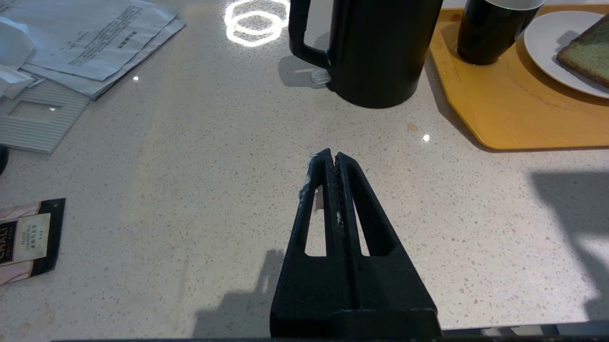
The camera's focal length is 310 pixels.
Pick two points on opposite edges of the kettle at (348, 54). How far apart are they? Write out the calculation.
Actual span ≈ 16.6 cm
Endpoints: (293, 54), (426, 54)
Span in pixels = 426 − 293 = 133 px
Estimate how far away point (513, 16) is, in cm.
39.2
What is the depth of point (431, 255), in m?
0.32
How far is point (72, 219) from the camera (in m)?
0.34
